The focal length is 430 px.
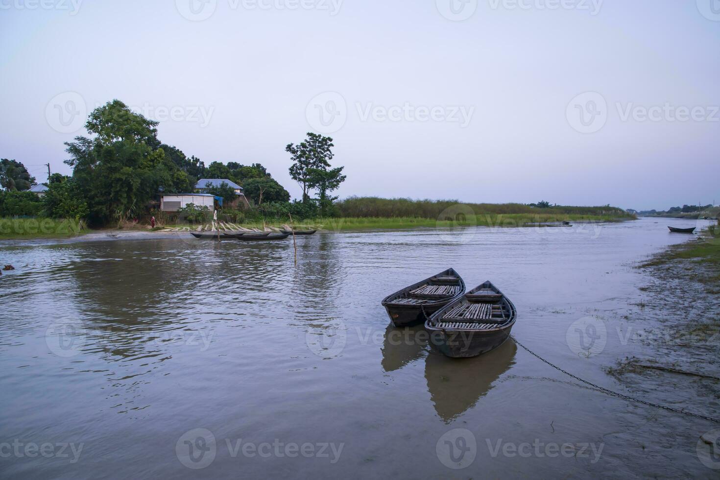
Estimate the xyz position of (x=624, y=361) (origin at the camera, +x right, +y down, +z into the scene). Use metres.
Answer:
(3.67, 1.68, 5.95)

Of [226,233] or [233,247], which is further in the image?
[226,233]

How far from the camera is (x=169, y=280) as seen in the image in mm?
12953

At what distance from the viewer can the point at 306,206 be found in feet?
132

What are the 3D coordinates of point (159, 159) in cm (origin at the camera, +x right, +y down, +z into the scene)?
(-1595, -641, 3409)

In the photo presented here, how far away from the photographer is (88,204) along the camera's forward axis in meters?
29.1

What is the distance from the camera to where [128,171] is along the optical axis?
28625 millimetres

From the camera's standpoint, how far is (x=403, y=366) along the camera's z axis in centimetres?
600

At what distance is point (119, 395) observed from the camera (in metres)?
5.07

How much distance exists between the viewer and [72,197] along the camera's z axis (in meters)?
28.6

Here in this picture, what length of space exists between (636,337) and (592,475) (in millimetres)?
4210

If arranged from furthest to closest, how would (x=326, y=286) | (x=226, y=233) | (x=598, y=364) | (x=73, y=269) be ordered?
1. (x=226, y=233)
2. (x=73, y=269)
3. (x=326, y=286)
4. (x=598, y=364)

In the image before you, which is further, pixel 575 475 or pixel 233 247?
pixel 233 247

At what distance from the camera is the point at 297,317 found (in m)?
8.64

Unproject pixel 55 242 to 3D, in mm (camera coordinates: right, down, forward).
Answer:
(-16954, 123, 23844)

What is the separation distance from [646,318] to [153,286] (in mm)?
11755

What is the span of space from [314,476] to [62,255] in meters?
19.7

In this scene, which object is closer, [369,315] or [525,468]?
[525,468]

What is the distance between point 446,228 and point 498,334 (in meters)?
37.6

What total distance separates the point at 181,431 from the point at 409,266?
1245 cm

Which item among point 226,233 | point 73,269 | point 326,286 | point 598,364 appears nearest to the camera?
point 598,364

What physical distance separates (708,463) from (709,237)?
22832 millimetres

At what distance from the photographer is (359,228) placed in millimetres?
39562
